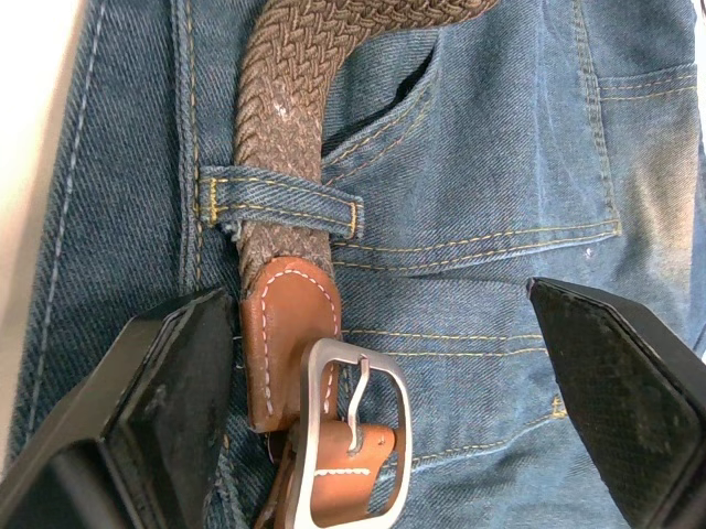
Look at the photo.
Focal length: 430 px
The camera depth at the spot at <297, 208> is 10.3 centimetres.
In camera coordinates, the belt at <288, 78> has a depth of 10.6 centimetres.
The range from the camera to the spot at <361, 94> is 12.6 centimetres.
